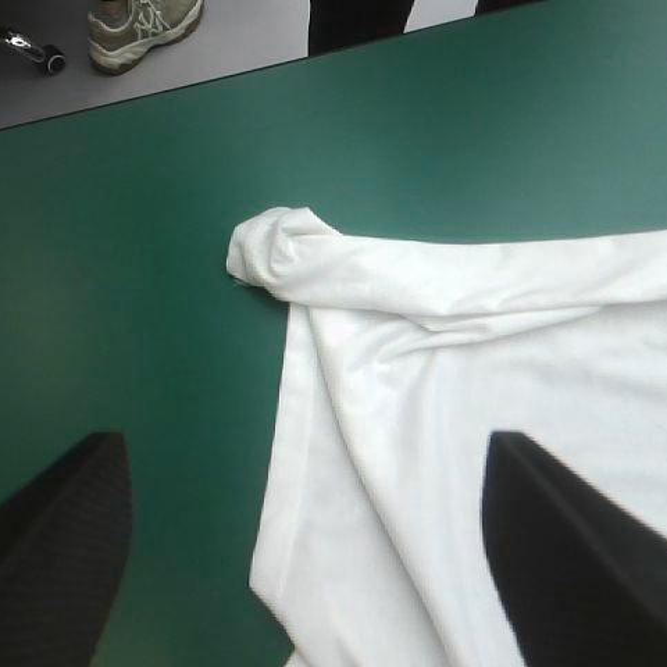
gripper advance to level with the shirt at column 505, row 361 ... 26.3 centimetres.
the shirt at column 505, row 361 side relative to gripper (left/right) ... Right.
